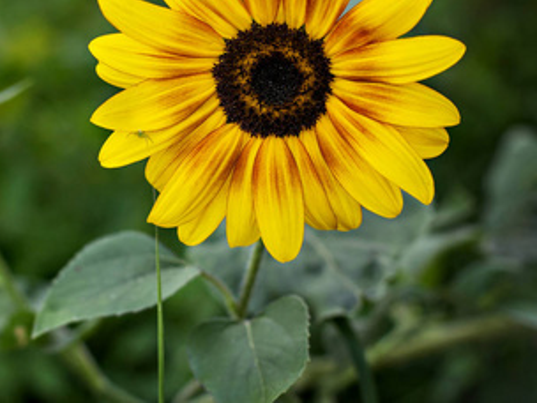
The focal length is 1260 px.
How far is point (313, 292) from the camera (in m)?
0.519
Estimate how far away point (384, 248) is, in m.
0.533
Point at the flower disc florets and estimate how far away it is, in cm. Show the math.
Position in the image: (272, 80)
Edge pixels: (212, 68), (329, 92)
Size in pixels = sqrt((329 - 212)**2 + (92 - 68)**2) = 119 px
Real size ~ 4.0 cm
Distance = focal length * real size / size in pixels = 1260 * 4.0 / 119 = 42.4 cm
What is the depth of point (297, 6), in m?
0.417
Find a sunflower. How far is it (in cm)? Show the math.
Position in the image: (274, 82)
Edge pixels: (90, 46), (458, 117)
Size in pixels = sqrt((458 - 90)**2 + (117 - 46)**2) = 375 px
Real size ~ 12.5 cm
Distance = focal length * real size / size in pixels = 1260 * 12.5 / 375 = 42.0 cm
